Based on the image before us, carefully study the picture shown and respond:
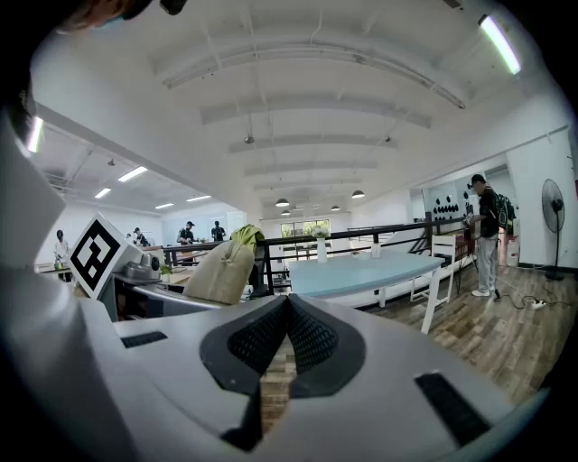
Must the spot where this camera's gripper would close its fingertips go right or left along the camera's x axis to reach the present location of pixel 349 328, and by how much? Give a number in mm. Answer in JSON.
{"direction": "right", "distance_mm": 37}

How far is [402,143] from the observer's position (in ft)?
10.25

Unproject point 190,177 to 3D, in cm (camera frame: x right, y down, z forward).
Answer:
(-195.0, -101.3, 225.4)

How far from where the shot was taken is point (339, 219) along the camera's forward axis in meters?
6.82

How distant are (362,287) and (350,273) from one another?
0.604ft

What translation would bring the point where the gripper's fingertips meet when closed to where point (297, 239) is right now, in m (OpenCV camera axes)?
(0.100, 0.068, 1.380)

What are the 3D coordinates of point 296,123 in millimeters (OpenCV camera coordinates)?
(180, -2489, 2746)

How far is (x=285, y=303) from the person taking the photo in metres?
0.10

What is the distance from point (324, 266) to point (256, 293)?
60.1cm

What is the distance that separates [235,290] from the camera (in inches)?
4.78

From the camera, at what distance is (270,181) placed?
525.0 cm

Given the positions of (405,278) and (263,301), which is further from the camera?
(405,278)

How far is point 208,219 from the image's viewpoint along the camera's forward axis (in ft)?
16.86

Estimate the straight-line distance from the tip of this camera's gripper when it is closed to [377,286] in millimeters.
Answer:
802

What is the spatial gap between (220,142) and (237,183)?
1.57 metres

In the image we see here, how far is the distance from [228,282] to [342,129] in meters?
4.17

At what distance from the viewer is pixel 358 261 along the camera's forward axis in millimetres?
1128

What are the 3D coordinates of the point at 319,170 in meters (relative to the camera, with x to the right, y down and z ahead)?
(1.133, -2.199, 4.829)

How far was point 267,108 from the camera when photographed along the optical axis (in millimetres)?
2112

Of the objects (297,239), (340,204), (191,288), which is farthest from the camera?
(340,204)

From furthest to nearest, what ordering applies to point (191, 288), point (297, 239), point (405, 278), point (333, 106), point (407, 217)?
point (407, 217) → point (333, 106) → point (297, 239) → point (405, 278) → point (191, 288)

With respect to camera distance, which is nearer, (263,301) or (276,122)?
(263,301)

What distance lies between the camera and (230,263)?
0.417 feet

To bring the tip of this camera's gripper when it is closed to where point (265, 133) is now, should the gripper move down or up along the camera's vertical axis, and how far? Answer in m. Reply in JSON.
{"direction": "up", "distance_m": 2.431}

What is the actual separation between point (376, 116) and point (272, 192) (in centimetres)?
468.0

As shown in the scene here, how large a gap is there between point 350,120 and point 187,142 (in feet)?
11.87

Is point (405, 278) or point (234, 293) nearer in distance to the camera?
point (234, 293)
